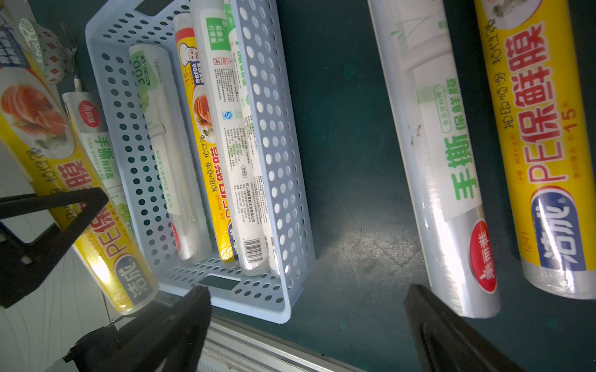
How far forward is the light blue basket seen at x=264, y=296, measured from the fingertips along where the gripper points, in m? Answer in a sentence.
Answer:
To be level with the light blue basket seen at x=264, y=296, the gripper must still advance 0.088 m.
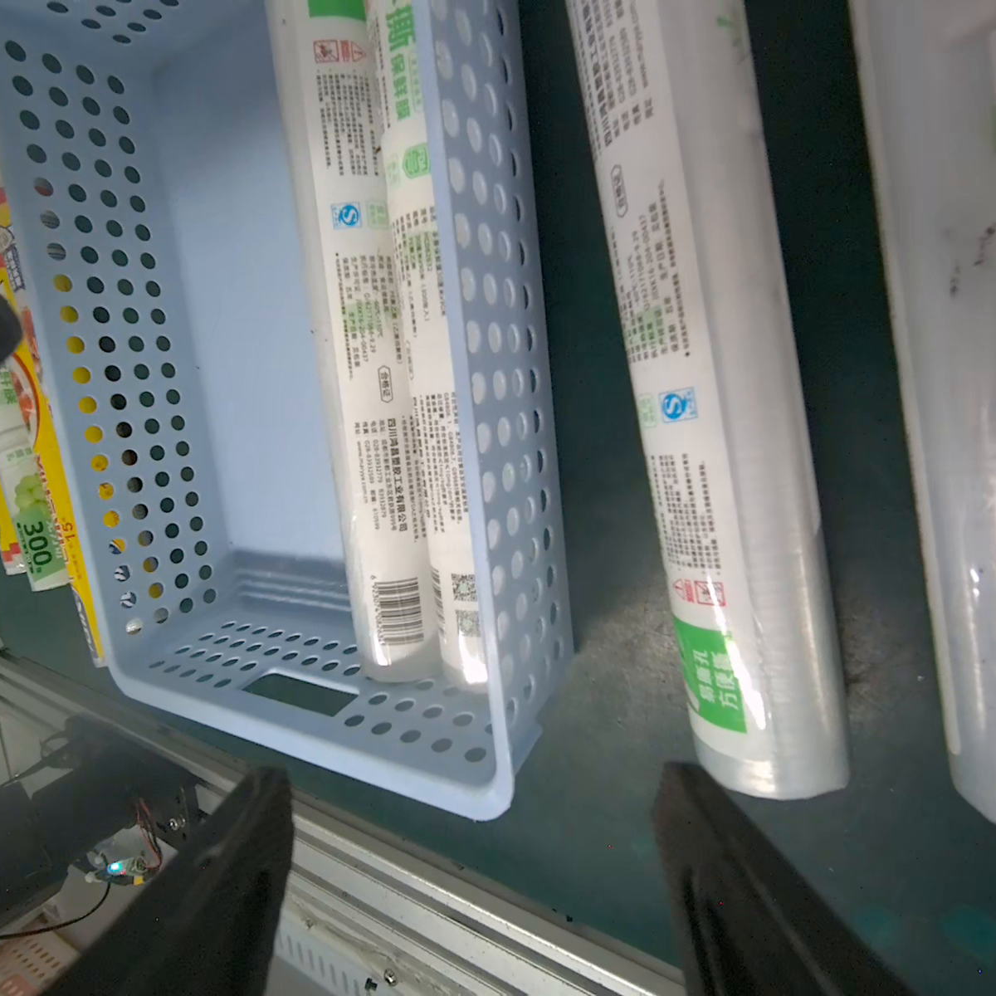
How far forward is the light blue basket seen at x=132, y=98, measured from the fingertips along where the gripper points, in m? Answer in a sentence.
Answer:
To be level with the light blue basket seen at x=132, y=98, the gripper must still advance 0.304 m.
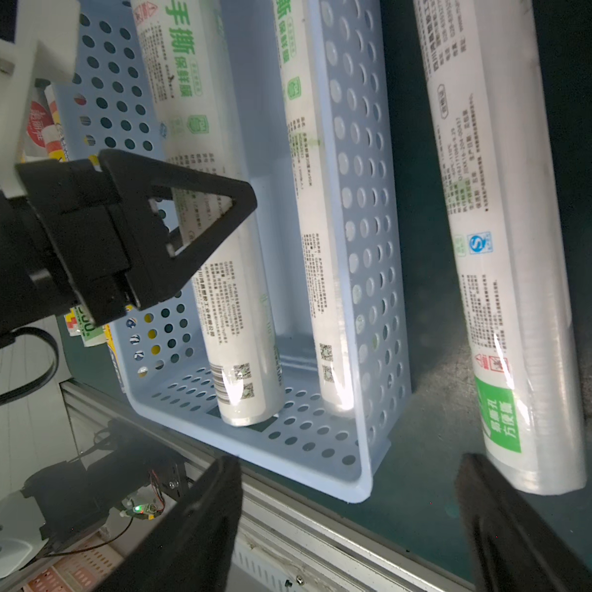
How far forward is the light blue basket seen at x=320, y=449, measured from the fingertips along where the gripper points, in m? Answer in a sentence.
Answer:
To be level with the light blue basket seen at x=320, y=449, the gripper must still advance 0.079 m.
